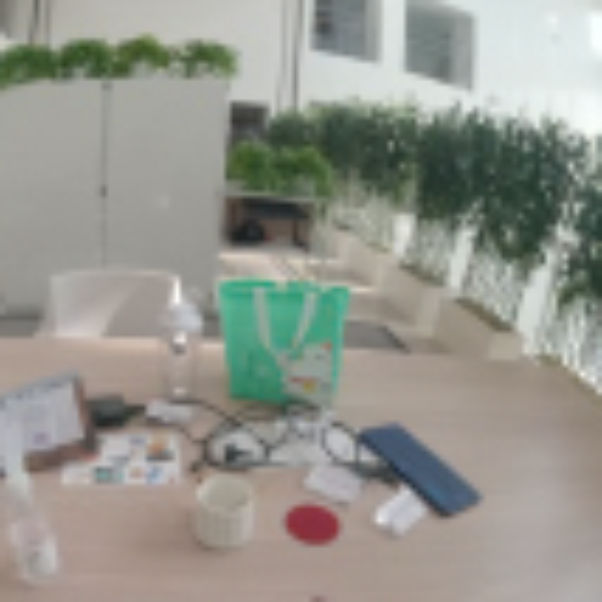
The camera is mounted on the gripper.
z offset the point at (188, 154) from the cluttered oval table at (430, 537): 2.30 meters
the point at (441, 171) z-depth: 3.75 meters
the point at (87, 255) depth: 3.01 meters
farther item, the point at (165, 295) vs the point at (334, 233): the point at (334, 233)
